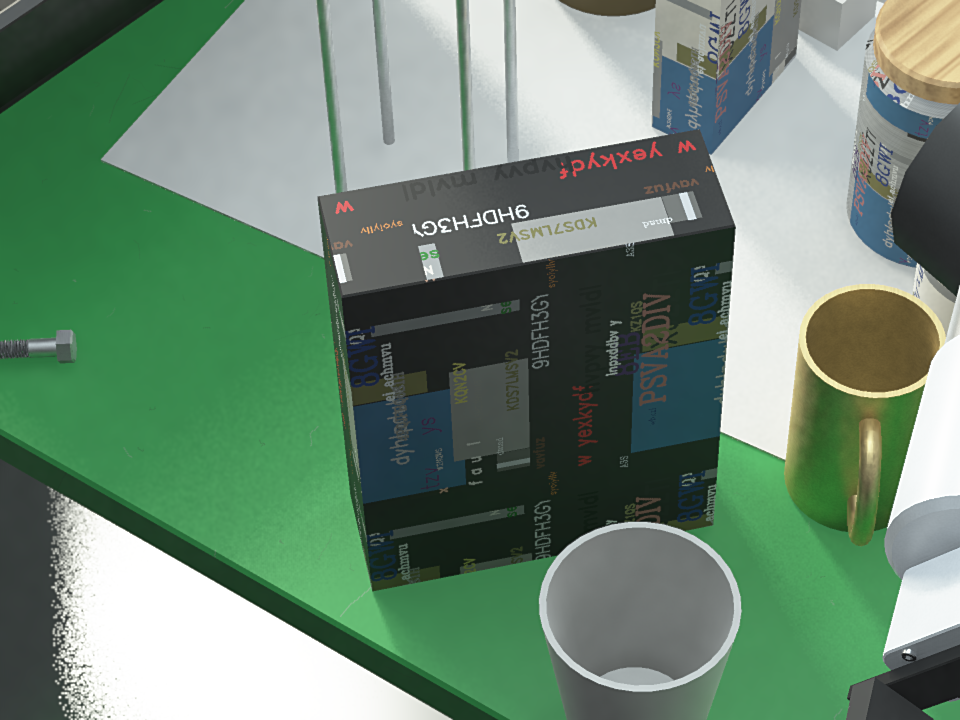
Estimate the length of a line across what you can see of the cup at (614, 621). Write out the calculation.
Actual span ≈ 8.4 cm
Opposite edges: (541, 621), (739, 621)
Span in pixels = 739 − 541 = 198 px
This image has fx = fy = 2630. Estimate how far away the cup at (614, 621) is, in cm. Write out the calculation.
Depth = focal length × actual span / span in pixels = 2630 × 8.4 / 198 = 111.6 cm
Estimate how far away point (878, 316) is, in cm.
122.6
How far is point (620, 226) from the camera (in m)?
1.09
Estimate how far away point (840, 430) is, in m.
1.20
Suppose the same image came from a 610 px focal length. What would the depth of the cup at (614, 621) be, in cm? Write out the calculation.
Depth = focal length × actual span / span in pixels = 610 × 8.4 / 198 = 25.9 cm
